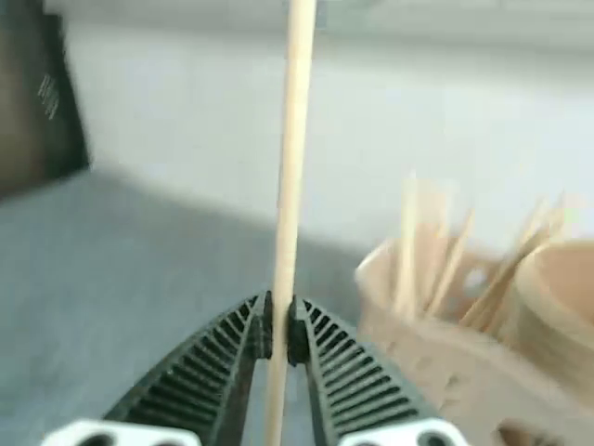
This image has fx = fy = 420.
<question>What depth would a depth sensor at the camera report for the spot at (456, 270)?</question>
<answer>The camera sees the spot at (456, 270) at a depth of 24.4 centimeters.</answer>
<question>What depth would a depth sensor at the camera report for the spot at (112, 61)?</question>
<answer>The camera sees the spot at (112, 61) at a depth of 56.5 centimeters.</answer>
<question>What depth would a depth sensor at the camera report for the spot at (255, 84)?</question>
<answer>The camera sees the spot at (255, 84) at a depth of 47.2 centimeters.</answer>
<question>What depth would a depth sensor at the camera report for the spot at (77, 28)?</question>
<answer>The camera sees the spot at (77, 28) at a depth of 56.8 centimeters.</answer>
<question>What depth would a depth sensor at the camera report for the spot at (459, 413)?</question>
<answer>The camera sees the spot at (459, 413) at a depth of 18.7 centimeters.</answer>
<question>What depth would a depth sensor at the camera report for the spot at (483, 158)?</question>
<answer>The camera sees the spot at (483, 158) at a depth of 39.0 centimeters.</answer>
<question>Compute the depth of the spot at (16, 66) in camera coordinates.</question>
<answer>From the viewpoint of this photo, the spot at (16, 66) is 57.5 centimeters away.</answer>
